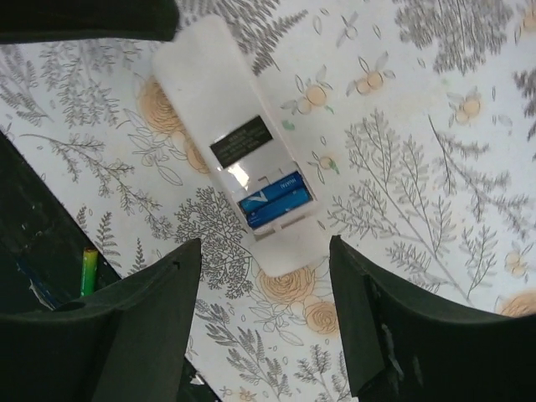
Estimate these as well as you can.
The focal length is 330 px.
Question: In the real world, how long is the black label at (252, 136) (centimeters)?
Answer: Probably 3.6cm.

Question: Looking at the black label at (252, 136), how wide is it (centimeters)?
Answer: The black label at (252, 136): about 1.7cm.

